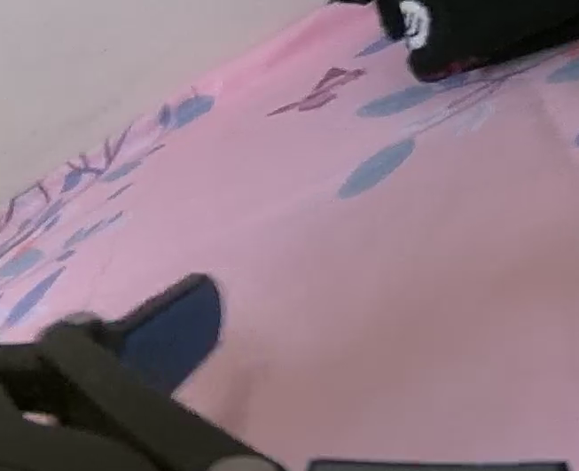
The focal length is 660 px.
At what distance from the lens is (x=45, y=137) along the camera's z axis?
583 millimetres

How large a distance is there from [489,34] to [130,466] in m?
0.258

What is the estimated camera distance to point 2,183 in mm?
614

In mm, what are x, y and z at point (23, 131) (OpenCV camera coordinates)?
(-254, -87, 581)

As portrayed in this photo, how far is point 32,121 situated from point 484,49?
44.4cm

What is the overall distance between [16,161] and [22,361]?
56.6 centimetres

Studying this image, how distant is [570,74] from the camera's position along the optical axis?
0.237m

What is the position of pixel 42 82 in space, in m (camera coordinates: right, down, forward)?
(-0.226, -0.126, 0.552)

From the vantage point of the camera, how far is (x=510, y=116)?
24.0 cm

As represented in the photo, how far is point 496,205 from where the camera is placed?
7.98 inches

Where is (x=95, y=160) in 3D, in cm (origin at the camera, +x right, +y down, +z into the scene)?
(-18.0, -6.3, 58.6)

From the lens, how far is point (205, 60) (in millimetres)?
537

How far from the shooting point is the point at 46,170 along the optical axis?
60.4 cm

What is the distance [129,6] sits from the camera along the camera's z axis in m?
0.512

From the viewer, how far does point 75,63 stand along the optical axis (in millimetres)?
542
